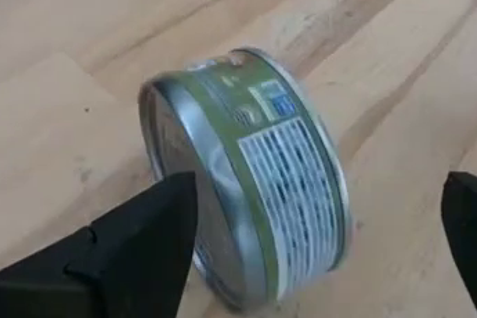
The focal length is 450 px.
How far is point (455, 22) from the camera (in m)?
0.316
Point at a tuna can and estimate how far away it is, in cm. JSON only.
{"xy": [231, 123], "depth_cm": 11.9}
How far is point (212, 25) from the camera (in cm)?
25.5
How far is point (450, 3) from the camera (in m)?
0.329
